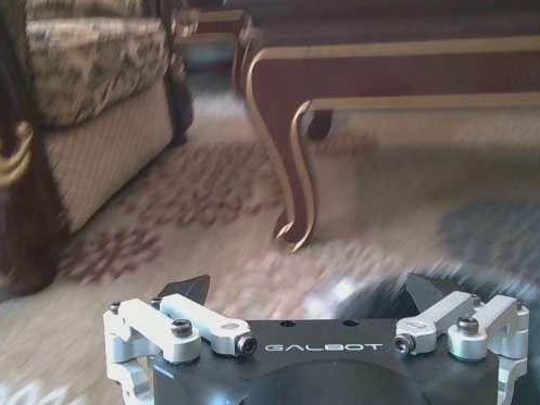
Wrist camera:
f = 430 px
Q1. Find the distance between point 425,51 and the camera.
A1. 68.7 centimetres

Q2. How far back from the lens is point 9,174?
A2. 74.6 centimetres

Q3. Where along the depth axis is point 224,81, counting from the camera?
A3. 258.9 centimetres

Q4. Please identify which of point 159,47 and point 419,263 is nearest the camera.
A4. point 419,263

Q5. Please tell me the depth of point 462,23 as seen from the camera.
A5. 65.6 centimetres

Q6. How far into the scene is point 272,8, counting from the camera?
A6. 67.6 centimetres

Q7. Could you tell me how far apart point 425,51 and point 419,263 really are?
A7. 39.8 centimetres

